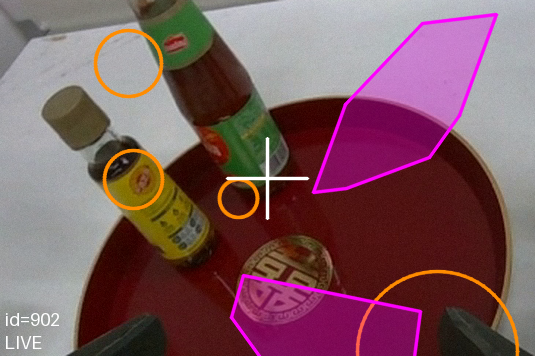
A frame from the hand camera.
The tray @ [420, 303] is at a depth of 0.35 m.
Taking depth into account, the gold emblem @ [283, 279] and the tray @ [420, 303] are 0.10 m apart.
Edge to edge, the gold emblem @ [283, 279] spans 0.07 m.
